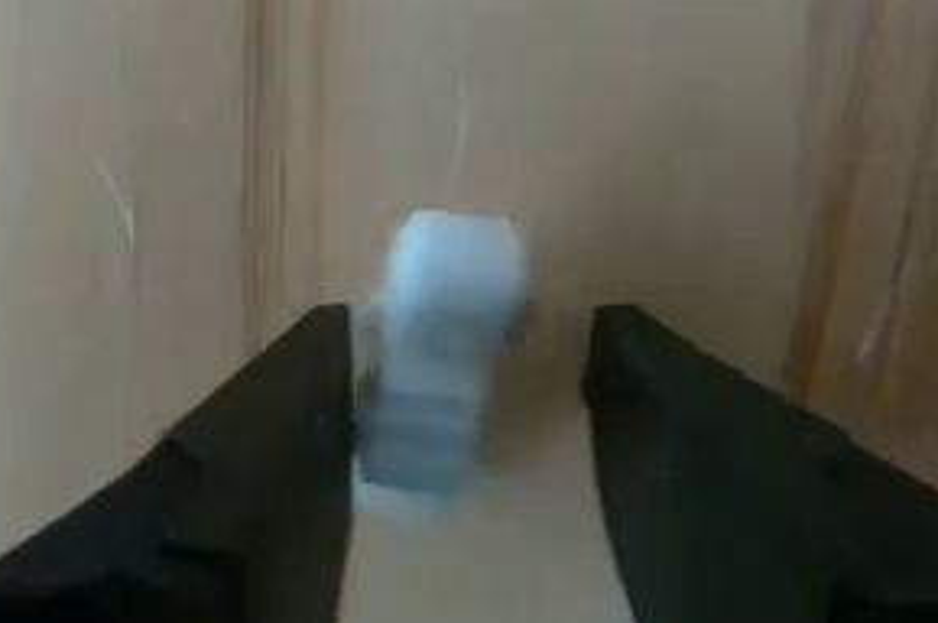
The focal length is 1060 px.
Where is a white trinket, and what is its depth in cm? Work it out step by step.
Position in the image: (443, 358)
Edge pixels: (393, 496), (474, 215)
Apparent size = sqrt((474 - 393)^2 + (496 - 215)^2) = 292 px
Real size ≈ 3.0 cm
Distance from the camera = focal length * real size / apparent size = 1060 * 3.0 / 292 = 10.9 cm
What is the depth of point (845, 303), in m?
0.101
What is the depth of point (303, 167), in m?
0.111
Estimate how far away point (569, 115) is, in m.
0.104
